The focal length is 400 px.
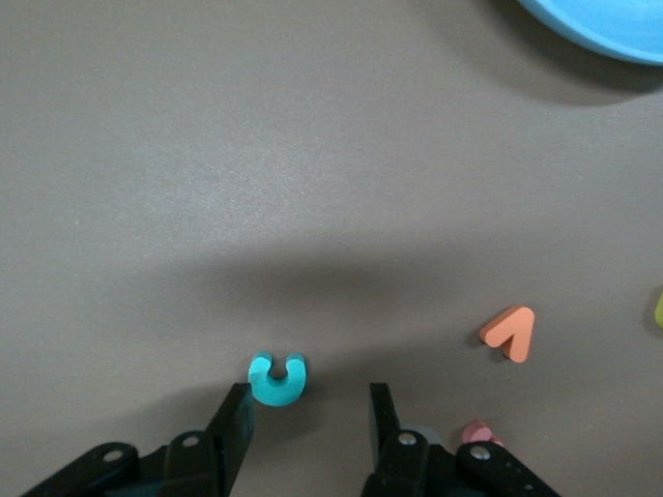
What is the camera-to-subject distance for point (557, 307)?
7.50 inches

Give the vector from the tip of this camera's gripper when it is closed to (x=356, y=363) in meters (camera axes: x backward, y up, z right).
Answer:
(-0.017, 0.012, 0.020)

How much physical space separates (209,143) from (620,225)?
0.638 feet

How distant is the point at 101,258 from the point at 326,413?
0.119 m

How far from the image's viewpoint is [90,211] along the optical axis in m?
0.166

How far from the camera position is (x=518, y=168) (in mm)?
185

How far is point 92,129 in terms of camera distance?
0.165 m

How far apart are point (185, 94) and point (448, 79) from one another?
11.4 centimetres

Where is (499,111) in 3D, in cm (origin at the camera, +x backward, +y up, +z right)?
(-18.2, 6.5, 7.5)

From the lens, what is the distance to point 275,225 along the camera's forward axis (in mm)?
175

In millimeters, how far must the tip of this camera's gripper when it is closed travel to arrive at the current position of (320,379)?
17

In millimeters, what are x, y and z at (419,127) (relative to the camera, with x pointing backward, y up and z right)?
(-179, 56, 38)

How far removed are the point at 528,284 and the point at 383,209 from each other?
0.256 feet

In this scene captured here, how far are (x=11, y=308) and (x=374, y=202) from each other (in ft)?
0.520

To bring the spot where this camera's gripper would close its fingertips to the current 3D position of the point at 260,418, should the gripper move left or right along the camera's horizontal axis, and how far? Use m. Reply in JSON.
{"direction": "left", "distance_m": 0.023}

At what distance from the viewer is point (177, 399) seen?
0.174 meters

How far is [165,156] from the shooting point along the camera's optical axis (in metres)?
0.168

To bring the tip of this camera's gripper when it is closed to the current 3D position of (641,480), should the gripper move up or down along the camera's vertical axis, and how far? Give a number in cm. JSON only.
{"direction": "down", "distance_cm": 5.1}

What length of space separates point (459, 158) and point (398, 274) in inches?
2.34

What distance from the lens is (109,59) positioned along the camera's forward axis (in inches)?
6.45

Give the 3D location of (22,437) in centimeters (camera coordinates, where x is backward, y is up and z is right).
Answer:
(-16.8, -7.8, -13.1)

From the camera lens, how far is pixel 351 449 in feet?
0.602
